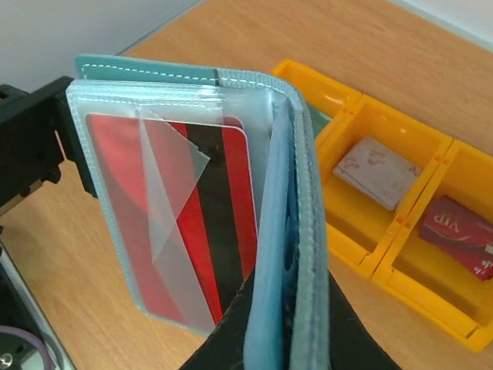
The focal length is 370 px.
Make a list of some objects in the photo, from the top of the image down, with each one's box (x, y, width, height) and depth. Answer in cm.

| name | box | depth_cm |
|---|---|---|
| yellow plastic bin | [272, 59, 90, 88] | 49.8 |
| yellow plastic bin | [319, 95, 132, 182] | 44.7 |
| green card | [308, 104, 24, 34] | 51.6 |

